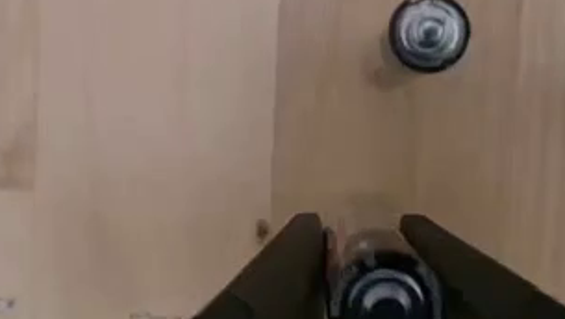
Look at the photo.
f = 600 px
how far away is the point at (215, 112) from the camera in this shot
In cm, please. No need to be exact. 12
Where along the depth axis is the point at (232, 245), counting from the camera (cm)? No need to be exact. 12
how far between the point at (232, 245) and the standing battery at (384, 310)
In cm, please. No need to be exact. 5
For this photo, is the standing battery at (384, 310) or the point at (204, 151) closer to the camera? standing battery at (384, 310)
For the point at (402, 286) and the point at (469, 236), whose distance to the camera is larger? point at (469, 236)
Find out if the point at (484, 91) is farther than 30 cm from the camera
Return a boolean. False
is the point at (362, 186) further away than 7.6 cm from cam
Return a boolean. True
